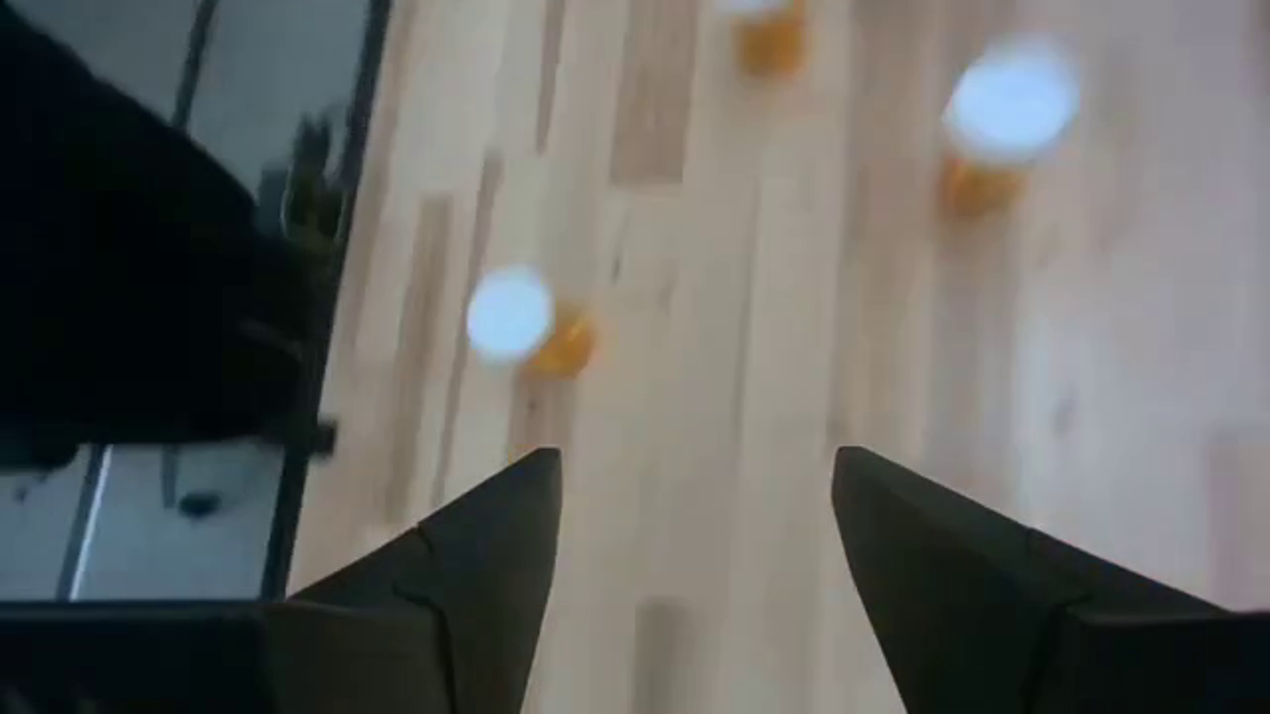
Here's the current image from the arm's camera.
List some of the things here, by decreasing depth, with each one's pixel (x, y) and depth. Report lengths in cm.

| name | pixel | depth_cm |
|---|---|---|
| orange pill bottle | [512, 318] | 30.1 |
| orange pill bottle | [1018, 98] | 25.4 |

